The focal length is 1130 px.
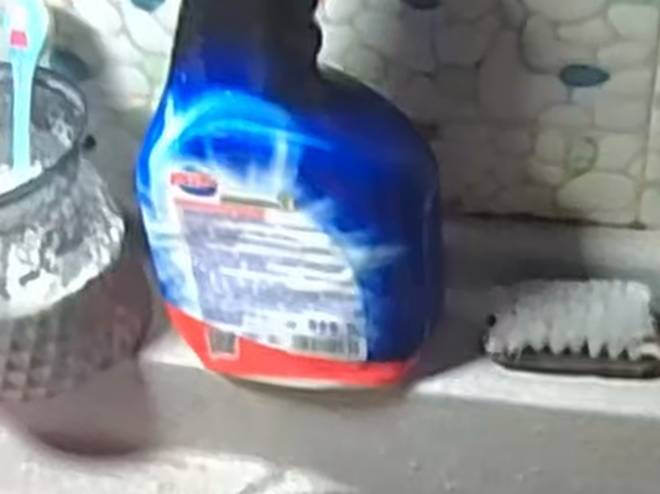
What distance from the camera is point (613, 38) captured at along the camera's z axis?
1.542ft

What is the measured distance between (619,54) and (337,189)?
135mm

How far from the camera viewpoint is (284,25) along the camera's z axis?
16.68 inches

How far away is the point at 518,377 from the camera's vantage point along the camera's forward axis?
51.6 centimetres

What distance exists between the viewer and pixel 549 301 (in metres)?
0.51

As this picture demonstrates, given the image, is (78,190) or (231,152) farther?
(78,190)

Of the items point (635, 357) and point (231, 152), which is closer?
point (231, 152)

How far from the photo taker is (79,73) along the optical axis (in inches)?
21.59

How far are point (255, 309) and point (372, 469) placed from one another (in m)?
0.12

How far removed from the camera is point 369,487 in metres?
0.58

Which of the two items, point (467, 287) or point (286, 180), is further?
point (467, 287)

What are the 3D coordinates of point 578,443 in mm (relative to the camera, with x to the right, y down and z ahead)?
(116, 92, 518)

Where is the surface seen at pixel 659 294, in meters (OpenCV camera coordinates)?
(0.160, 0.023, 0.539)

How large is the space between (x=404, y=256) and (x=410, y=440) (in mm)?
111

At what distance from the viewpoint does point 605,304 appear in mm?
507

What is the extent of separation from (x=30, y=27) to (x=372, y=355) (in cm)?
21.0

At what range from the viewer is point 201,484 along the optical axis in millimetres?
575

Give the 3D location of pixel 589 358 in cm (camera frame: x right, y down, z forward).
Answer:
(11.7, 5.1, 50.4)

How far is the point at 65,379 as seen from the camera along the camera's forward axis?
1.716 feet

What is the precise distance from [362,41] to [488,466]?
211 millimetres

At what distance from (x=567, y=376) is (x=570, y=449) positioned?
0.04 metres
